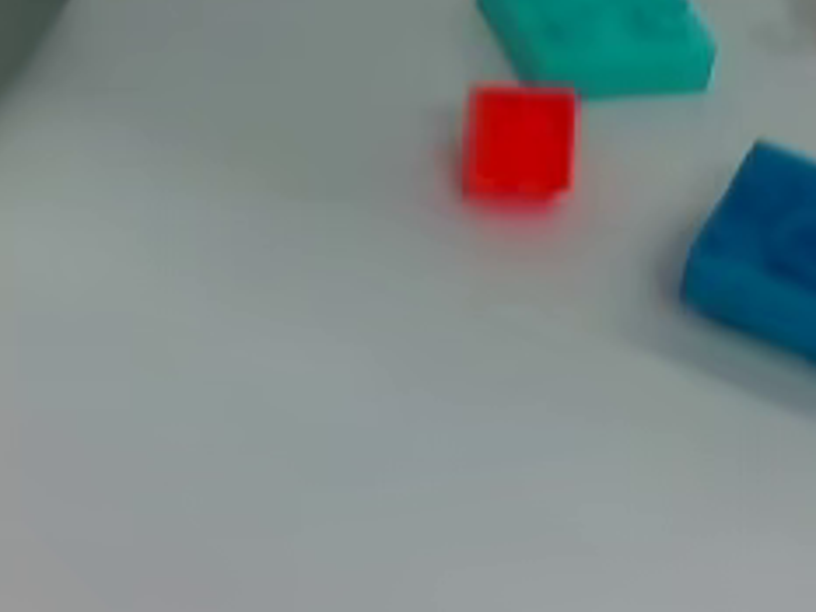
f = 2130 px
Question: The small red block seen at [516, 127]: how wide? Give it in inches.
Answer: Around 0.6 in.

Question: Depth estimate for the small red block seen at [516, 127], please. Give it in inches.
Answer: Around 12.8 in.

